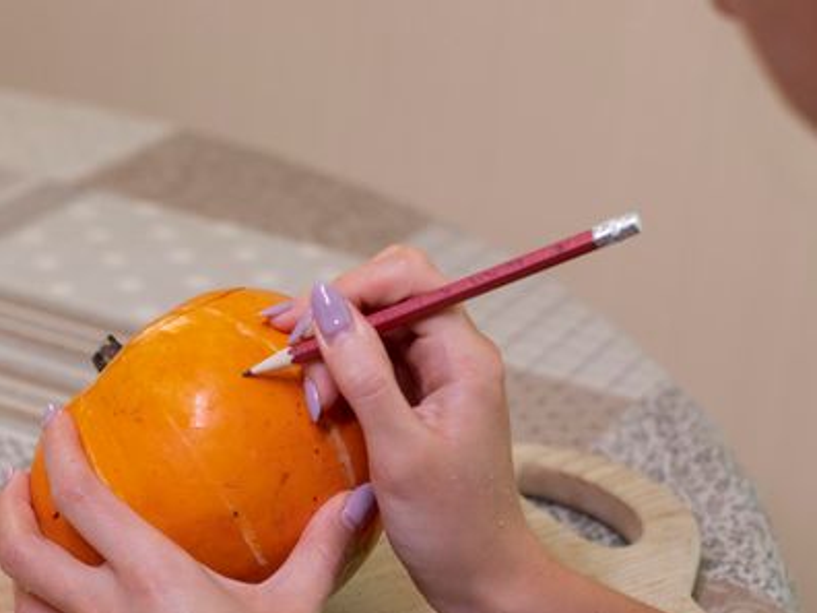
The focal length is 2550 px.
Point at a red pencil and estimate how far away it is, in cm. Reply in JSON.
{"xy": [469, 287], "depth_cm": 106.9}
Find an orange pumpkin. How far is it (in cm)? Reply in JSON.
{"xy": [209, 438], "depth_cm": 108.3}
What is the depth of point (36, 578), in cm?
109.4
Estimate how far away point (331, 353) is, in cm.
106.8
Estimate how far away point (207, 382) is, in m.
1.093
